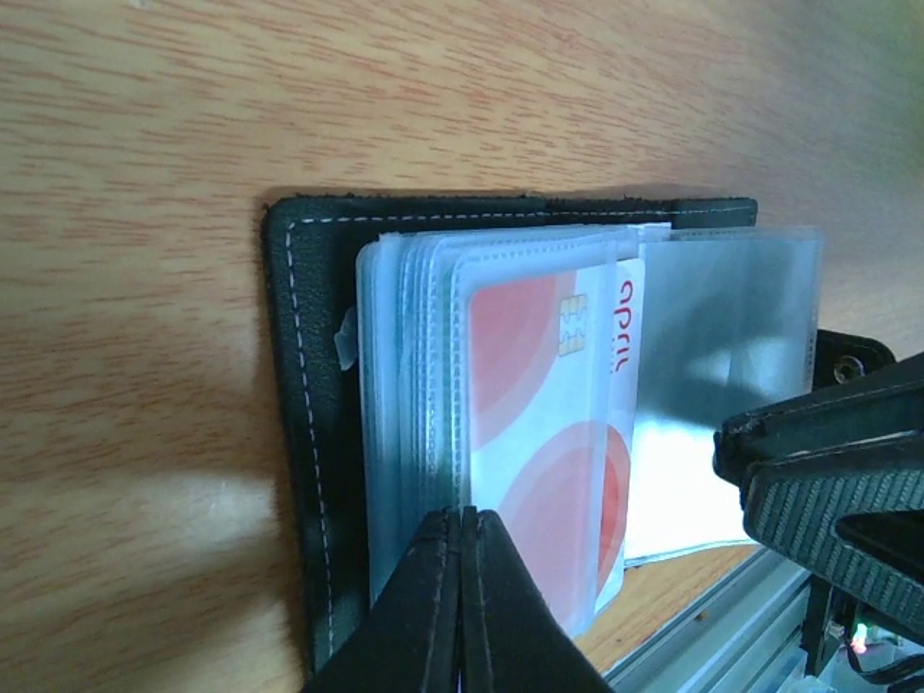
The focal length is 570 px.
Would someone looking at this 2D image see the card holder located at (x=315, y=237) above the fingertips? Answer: yes
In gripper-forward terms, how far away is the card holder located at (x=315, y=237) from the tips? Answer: 0.9 cm
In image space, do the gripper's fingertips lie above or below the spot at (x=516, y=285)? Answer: below
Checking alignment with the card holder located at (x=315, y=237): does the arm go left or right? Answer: left
